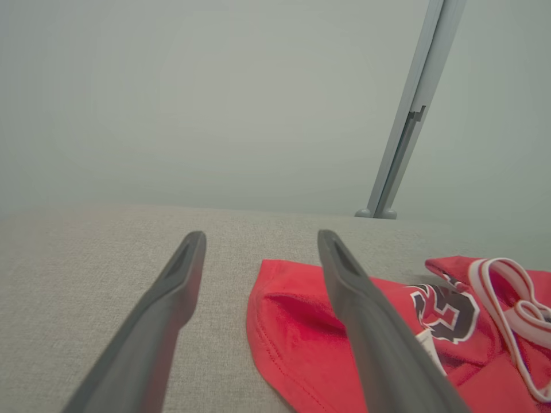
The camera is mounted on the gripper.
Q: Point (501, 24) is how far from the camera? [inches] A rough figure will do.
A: Around 23 in.
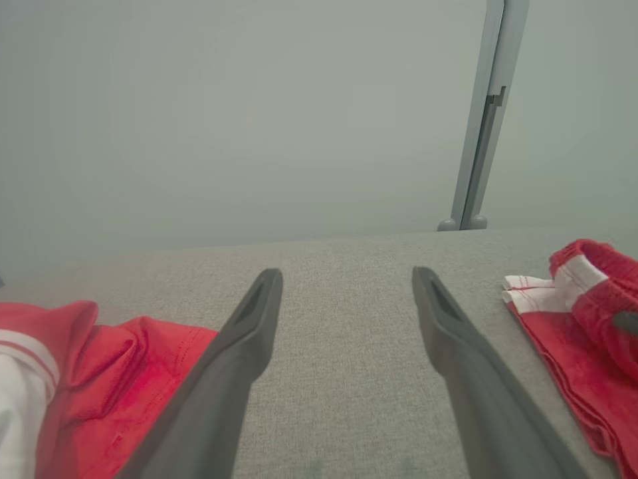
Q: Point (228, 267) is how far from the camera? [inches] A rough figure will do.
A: Around 14 in.
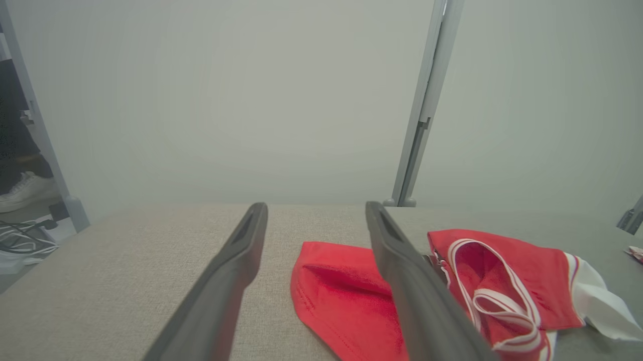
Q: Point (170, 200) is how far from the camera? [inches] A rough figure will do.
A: Around 29 in.
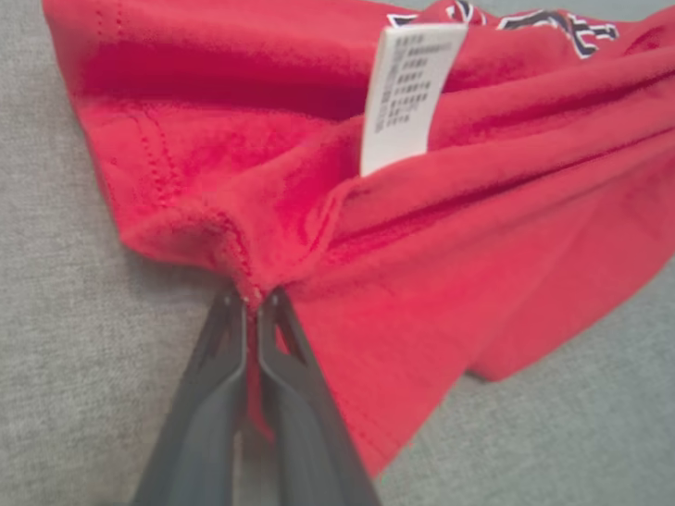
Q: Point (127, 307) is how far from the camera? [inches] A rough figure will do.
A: Around 4 in.
